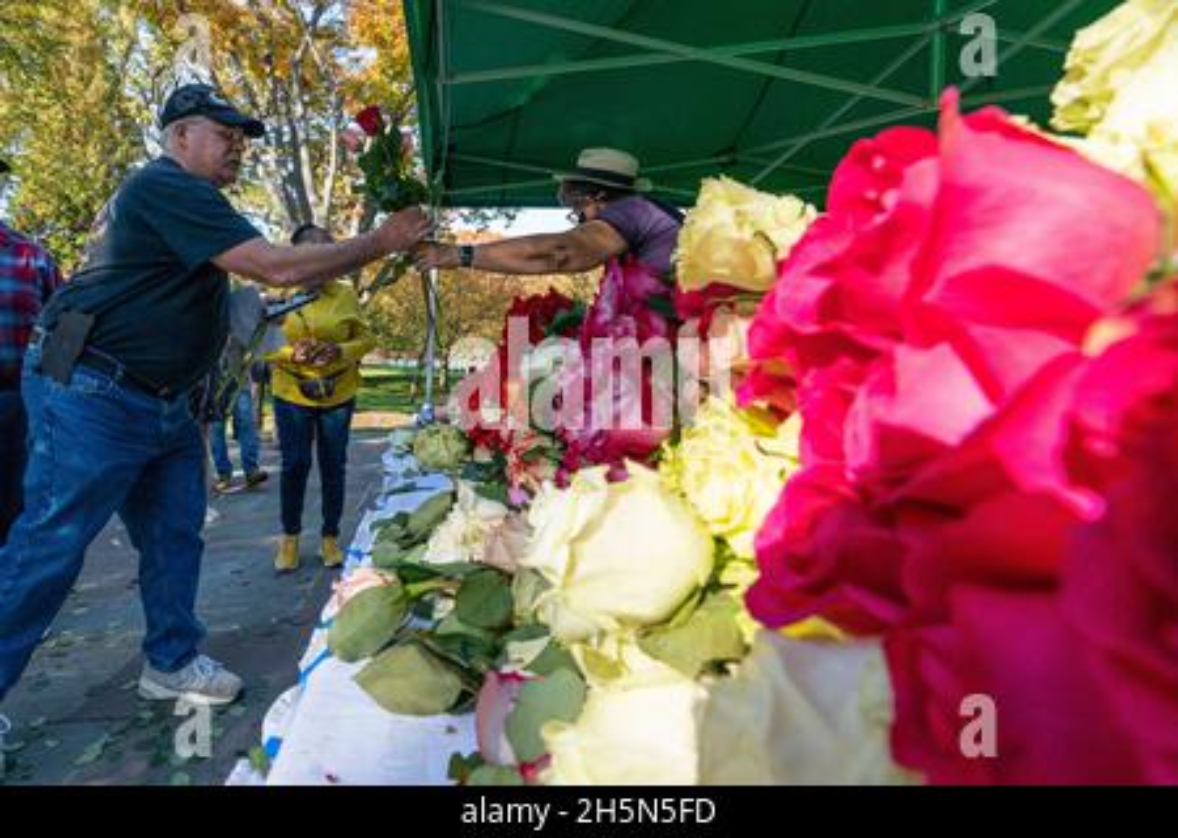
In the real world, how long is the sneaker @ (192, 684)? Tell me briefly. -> It comes to about 0.32 m.
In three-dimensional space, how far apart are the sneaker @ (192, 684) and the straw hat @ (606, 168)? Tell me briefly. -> Just about 2.09 m.
